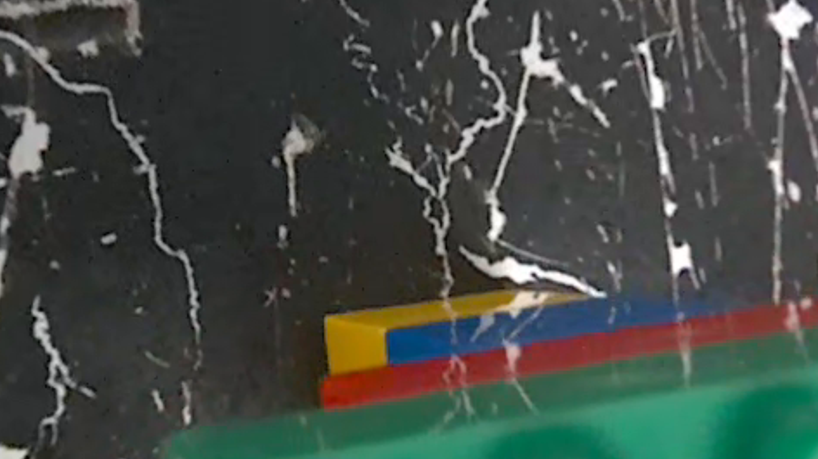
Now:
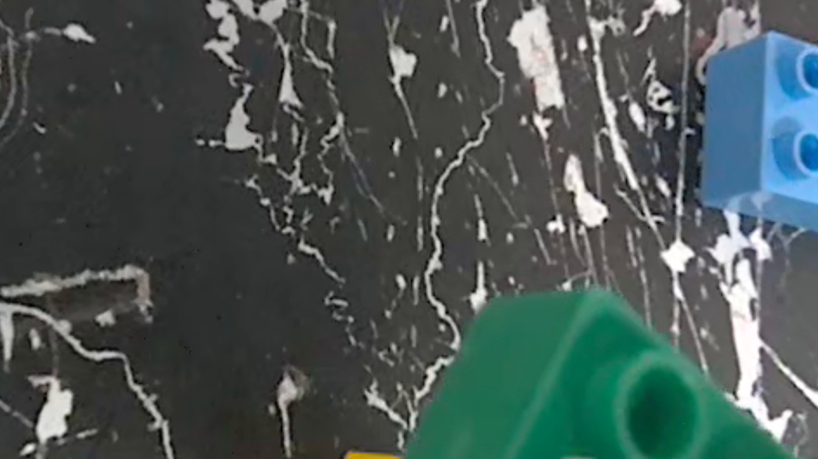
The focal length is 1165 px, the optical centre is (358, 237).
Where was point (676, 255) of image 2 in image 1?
[788, 18]
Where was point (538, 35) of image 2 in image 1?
out of view
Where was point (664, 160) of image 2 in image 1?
out of view
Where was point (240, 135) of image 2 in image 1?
out of view
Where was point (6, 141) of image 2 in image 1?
out of view
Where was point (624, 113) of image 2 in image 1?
out of view
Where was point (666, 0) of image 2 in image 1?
out of view
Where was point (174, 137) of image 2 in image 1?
out of view
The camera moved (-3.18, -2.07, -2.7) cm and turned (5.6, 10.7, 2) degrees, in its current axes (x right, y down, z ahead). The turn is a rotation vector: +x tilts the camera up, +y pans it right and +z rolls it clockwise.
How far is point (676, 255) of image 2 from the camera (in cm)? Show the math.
In image 1: (788, 18)
Lens distortion: small, but non-square pixels can throw off triangulation
Depth by eye ≈ 24.6 cm
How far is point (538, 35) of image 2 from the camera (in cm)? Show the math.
In image 1: out of view, so can't triangulate
Depth by eye ≈ 23.9 cm
